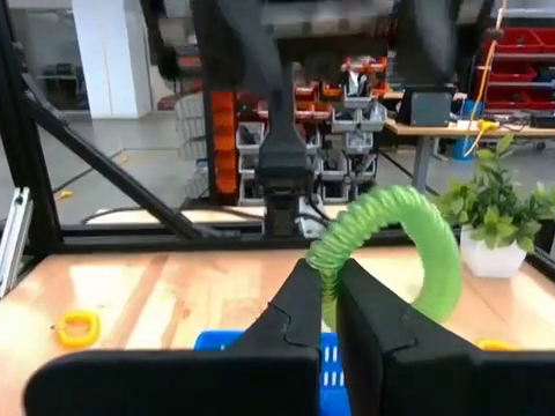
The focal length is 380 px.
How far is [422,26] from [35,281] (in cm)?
54.6

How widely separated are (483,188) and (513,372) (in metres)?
0.507

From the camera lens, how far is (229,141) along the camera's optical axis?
8.296ft

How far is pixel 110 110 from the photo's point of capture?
198.74 inches

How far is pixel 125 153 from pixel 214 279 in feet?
12.361

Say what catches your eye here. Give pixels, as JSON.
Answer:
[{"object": "green spring keychain", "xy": [402, 236]}]

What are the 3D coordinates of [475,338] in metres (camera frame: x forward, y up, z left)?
(0.391, -0.140, -0.214)

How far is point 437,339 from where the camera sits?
6.0cm

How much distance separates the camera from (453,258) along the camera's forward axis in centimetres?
9.4

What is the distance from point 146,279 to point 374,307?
0.480 metres

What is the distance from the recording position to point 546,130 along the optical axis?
84.88 inches

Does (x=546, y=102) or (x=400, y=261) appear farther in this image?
(x=546, y=102)

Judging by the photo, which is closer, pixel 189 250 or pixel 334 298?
pixel 334 298

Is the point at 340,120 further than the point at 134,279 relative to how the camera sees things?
Yes

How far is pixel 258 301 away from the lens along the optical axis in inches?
18.10

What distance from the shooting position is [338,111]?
2.118 m

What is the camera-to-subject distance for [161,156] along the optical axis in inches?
150.32

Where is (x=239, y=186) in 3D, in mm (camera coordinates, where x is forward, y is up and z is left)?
(2625, 151, 261)
